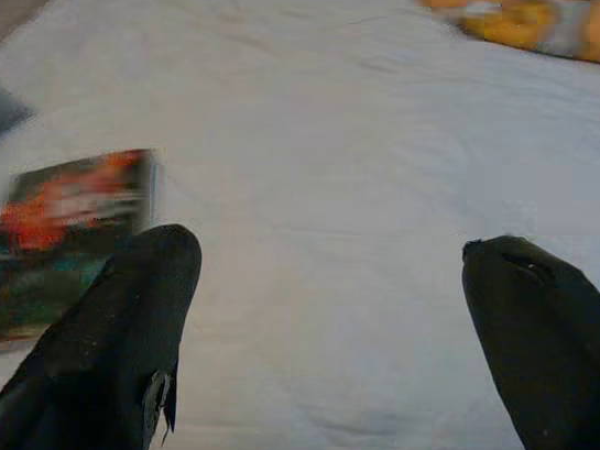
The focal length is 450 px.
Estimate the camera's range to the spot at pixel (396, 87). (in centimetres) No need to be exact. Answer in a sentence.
In this image, the depth of the spot at pixel (396, 87) is roughly 52 cm.
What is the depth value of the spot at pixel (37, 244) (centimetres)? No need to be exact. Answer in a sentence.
The spot at pixel (37, 244) appears at a camera distance of 37 cm.
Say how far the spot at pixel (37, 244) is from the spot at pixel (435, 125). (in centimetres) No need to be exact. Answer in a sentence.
The spot at pixel (37, 244) and the spot at pixel (435, 125) are 38 cm apart.
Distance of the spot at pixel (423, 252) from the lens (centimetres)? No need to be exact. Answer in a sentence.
The depth of the spot at pixel (423, 252) is 34 cm.
